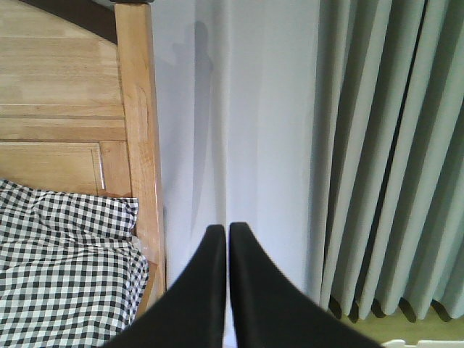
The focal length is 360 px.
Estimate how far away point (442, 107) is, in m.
1.001
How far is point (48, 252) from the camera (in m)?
0.735
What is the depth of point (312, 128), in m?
0.920
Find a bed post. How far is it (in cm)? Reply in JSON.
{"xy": [133, 16], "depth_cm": 71.8}
